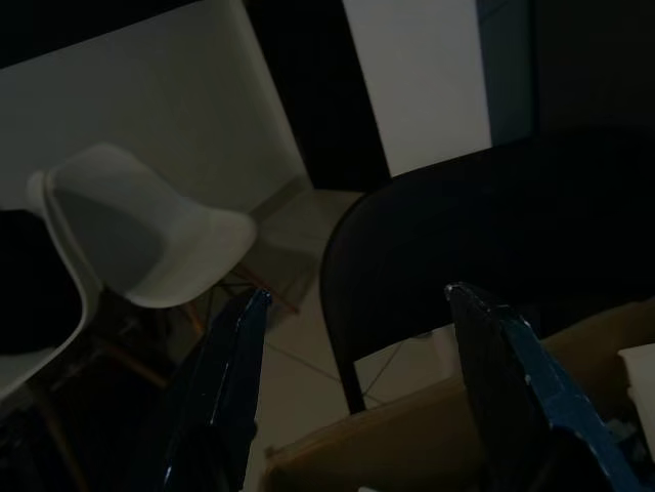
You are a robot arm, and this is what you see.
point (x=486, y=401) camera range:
8.6 centimeters
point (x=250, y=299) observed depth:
9.4 centimeters
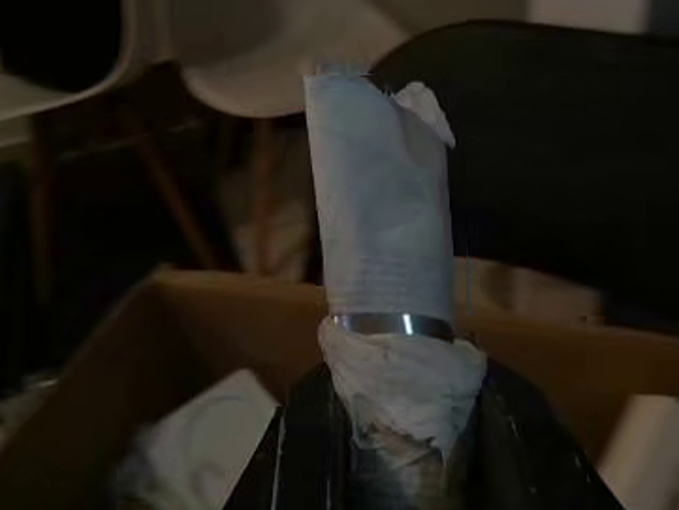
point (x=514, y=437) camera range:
7.9 centimeters
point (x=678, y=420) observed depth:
47.0 centimeters
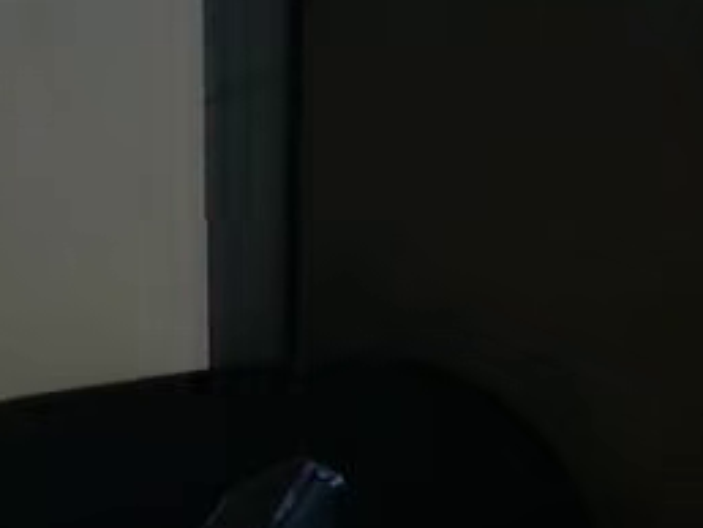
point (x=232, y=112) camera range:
54.7 centimeters
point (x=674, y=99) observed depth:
57.0 centimeters
